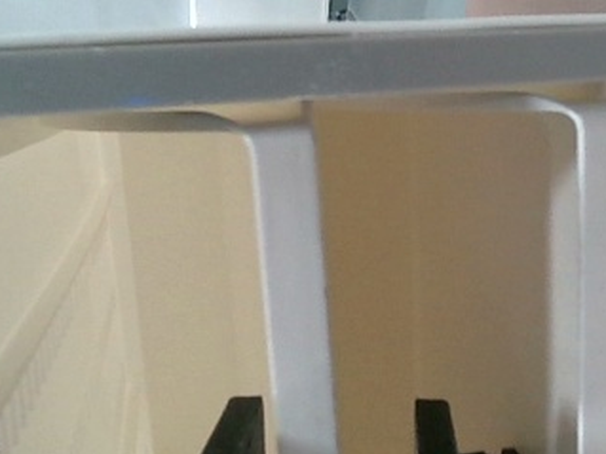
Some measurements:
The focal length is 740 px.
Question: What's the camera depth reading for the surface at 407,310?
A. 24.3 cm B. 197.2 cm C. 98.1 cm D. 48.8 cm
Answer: A.

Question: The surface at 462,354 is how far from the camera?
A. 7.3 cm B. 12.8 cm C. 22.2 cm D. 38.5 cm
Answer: C.

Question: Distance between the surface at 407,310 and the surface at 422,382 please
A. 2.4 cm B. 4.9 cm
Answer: A.

